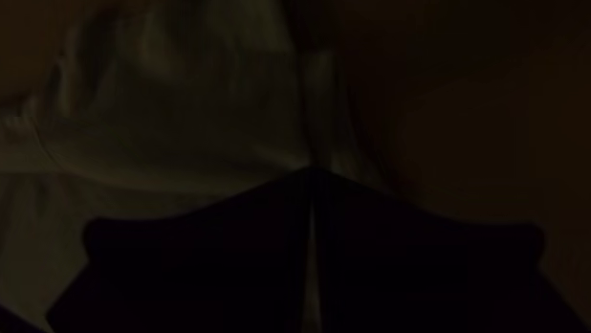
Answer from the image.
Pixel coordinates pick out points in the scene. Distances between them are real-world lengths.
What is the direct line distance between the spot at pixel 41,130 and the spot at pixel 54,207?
7.1 cm
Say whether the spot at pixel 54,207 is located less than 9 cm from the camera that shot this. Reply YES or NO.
NO
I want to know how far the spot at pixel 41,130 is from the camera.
16.8 cm
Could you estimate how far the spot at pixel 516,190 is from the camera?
16.5 cm
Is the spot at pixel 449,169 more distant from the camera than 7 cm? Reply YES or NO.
YES
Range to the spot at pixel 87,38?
17.1 cm
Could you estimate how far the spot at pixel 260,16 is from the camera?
17.0 cm
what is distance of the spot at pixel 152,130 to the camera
15.9 cm
